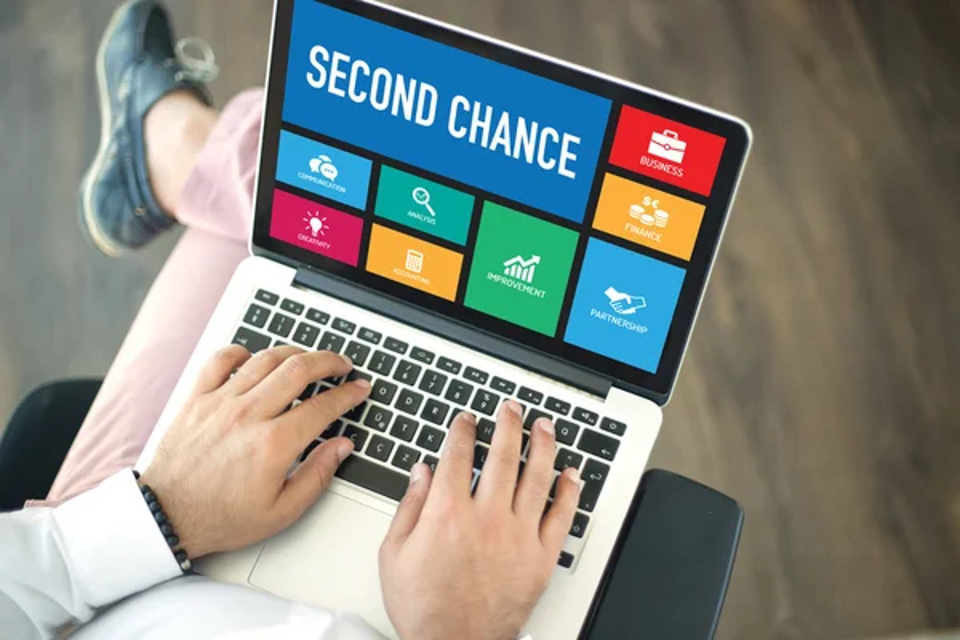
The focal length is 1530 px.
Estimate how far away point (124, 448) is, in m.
1.127
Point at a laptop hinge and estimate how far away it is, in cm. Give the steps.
Location: (453, 332)
Edges: (296, 274), (610, 386)
Size in the image = √((610 - 296)² + (386 - 274)²) = 333 px
Actual size ≈ 23.4 cm
Depth = focal length · actual size / size in the image = 1530 · 23.4 / 333 = 107.5 cm
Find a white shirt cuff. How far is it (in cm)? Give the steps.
Location: (114, 541)
Edges: (93, 490), (135, 592)
Size in the image = √((135 - 93)² + (592 - 490)²) = 110 px
Actual size ≈ 7.1 cm
Depth = focal length · actual size / size in the image = 1530 · 7.1 / 110 = 98.8 cm
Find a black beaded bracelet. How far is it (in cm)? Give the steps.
Location: (165, 527)
Edges: (135, 471), (189, 572)
Size in the image = √((189 - 135)² + (572 - 471)²) = 115 px
Actual size ≈ 7.4 cm
Depth = focal length · actual size / size in the image = 1530 · 7.4 / 115 = 98.5 cm
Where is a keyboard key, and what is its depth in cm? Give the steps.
Location: (373, 477)
Edges: (340, 466), (405, 488)
Size in the image = √((405 - 340)² + (488 - 466)²) = 69 px
Actual size ≈ 4.7 cm
Depth = focal length · actual size / size in the image = 1530 · 4.7 / 69 = 104.2 cm
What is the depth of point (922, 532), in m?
1.554
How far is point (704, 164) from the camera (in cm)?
96.9
